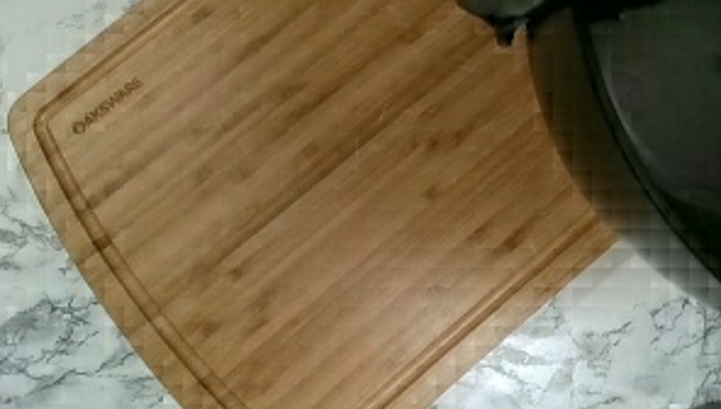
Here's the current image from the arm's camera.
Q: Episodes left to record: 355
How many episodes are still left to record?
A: There are 355 episodes left to record.
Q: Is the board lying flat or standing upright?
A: Lying flat.
Q: Say the depth of pixel (171, 405). Answer in cm. Leave out the unit.
A: 44.7
Q: I need to know if the cutting board seen at (295, 208) is closer than 90 cm to the camera. (Y/N)
A: Y
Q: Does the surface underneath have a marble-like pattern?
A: Yes, it does.
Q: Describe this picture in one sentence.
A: A bamboo cutting board with a groove around its edge lies on a white and grey marble-patterned surface, with a dark rounded object reaching in at the upper right.
Q: I'm wondering how far the cutting board seen at (295, 208) is from pixel (266, 368). Answer in cm. Leave out the unit.
A: 9.2
